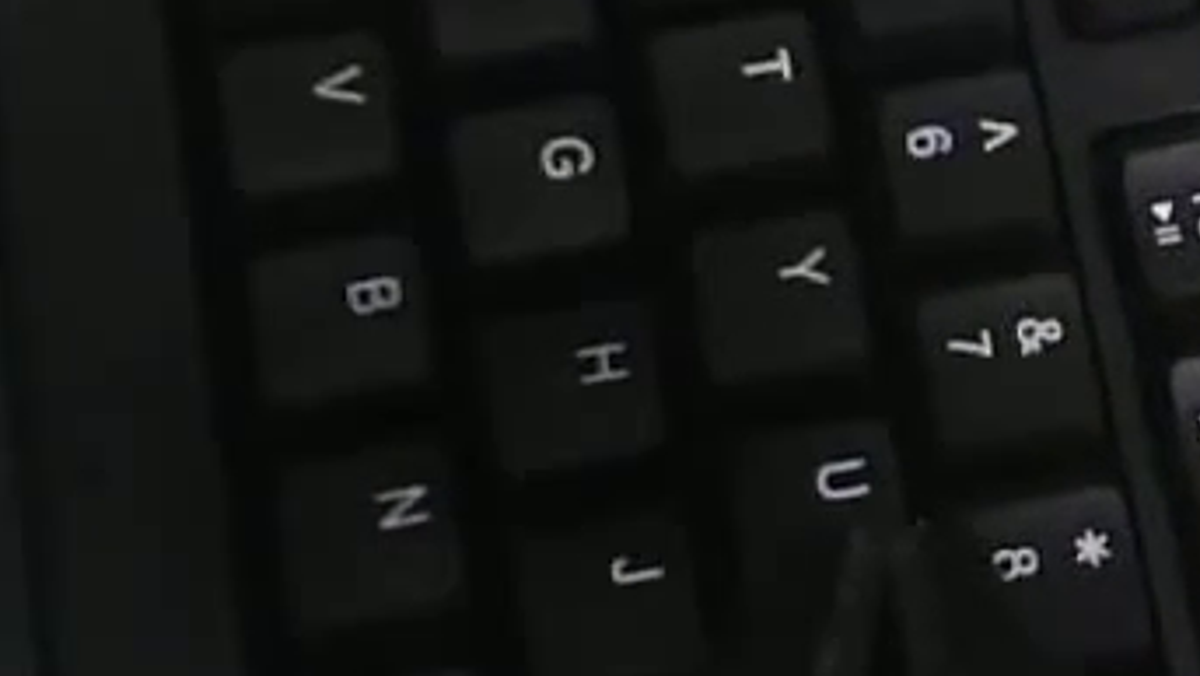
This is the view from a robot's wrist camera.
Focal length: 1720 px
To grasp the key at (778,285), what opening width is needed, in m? roughly 0.015 m
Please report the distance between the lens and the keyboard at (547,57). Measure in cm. Its depth is about 15.7 cm.
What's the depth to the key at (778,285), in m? I'd say 0.153 m.
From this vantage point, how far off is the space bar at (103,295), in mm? Around 152 mm.
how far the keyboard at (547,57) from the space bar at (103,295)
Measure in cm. I'd say 4.4 cm.
